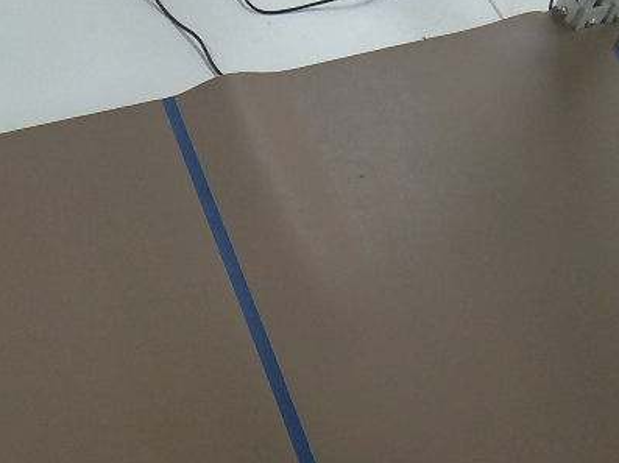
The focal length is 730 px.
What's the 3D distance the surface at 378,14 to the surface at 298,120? The distance separating the surface at 378,14 and the surface at 298,120 is roughly 28.2cm.
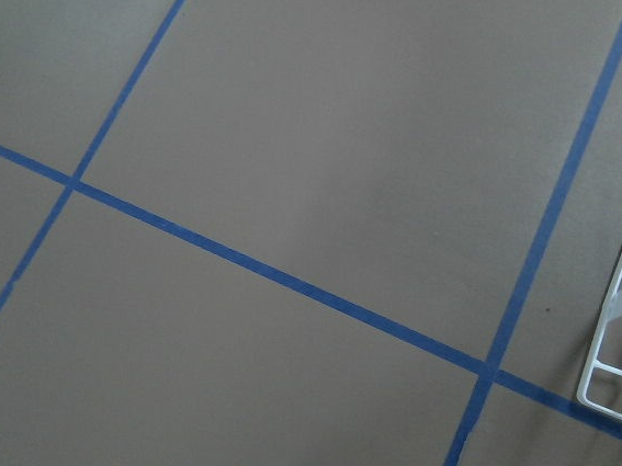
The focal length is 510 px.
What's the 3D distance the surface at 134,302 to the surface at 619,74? The distance separating the surface at 134,302 and the surface at 619,74 is roughly 43.2cm.
